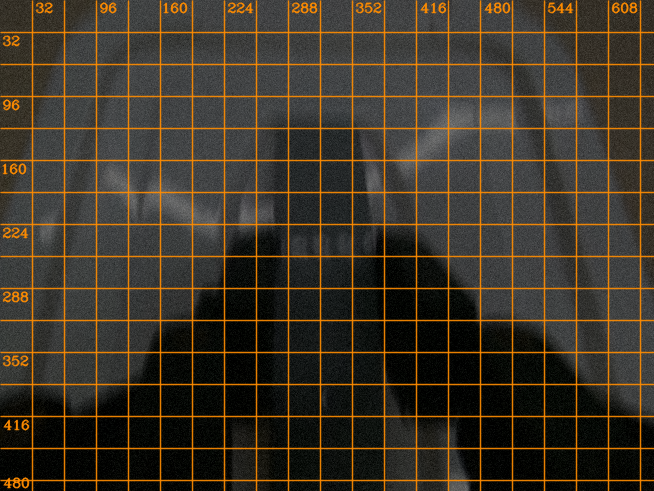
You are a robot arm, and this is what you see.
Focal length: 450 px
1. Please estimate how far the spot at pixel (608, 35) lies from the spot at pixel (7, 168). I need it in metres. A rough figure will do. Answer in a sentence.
The distance is about 0.41 m.
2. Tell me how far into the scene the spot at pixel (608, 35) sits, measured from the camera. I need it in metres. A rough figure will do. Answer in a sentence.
The camera is 0.34 m from the spot at pixel (608, 35).
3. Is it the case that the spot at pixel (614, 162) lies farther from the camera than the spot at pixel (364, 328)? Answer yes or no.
Yes.
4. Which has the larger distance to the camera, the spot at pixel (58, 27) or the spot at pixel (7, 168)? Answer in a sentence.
That's the spot at pixel (58, 27).
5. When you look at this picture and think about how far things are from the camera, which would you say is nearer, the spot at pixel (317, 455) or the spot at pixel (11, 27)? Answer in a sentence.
I'd say the spot at pixel (317, 455).
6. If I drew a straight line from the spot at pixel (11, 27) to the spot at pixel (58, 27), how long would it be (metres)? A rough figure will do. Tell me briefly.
About 0.03 m.
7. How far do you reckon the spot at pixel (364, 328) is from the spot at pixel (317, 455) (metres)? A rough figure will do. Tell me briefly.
0.03 m or so.
